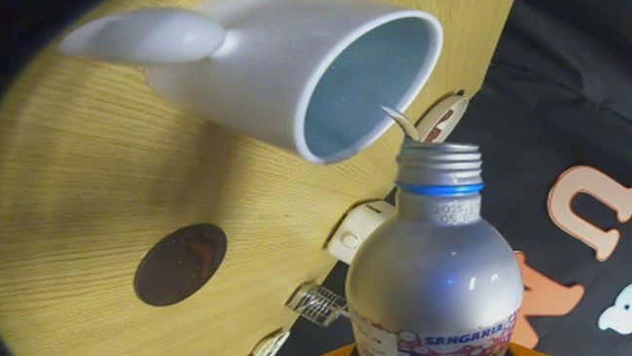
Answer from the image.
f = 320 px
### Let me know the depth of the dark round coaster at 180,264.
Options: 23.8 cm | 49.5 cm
23.8 cm

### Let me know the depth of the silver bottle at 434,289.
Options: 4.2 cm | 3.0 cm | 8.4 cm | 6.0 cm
8.4 cm

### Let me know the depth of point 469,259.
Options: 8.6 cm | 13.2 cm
8.6 cm

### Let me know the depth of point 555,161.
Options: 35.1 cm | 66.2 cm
66.2 cm

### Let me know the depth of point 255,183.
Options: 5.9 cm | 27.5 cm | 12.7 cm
27.5 cm

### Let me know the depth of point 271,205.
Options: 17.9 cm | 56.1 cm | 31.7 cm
31.7 cm

